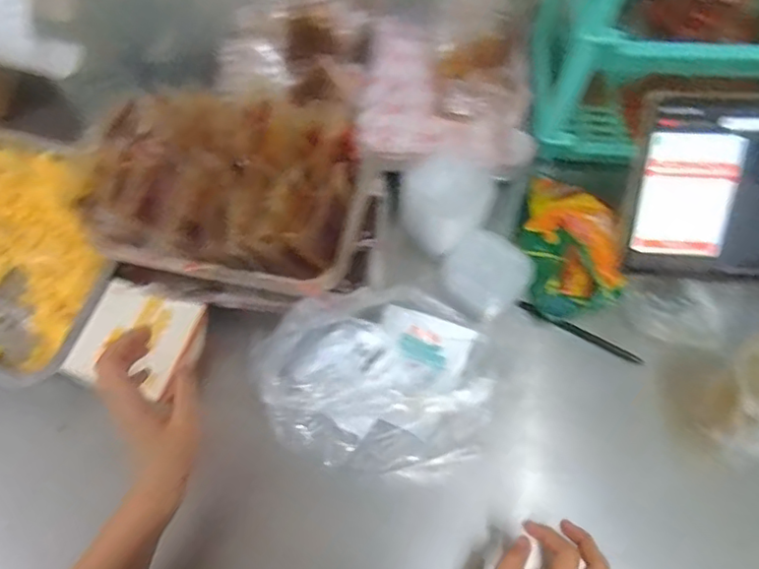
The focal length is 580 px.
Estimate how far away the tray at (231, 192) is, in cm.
55.8
